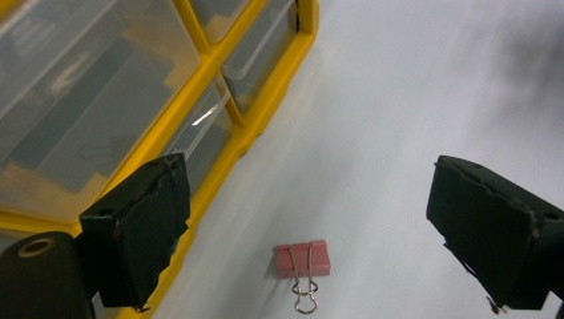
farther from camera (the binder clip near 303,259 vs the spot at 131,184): the binder clip near 303,259
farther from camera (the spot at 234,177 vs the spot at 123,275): the spot at 234,177
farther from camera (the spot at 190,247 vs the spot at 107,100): the spot at 190,247
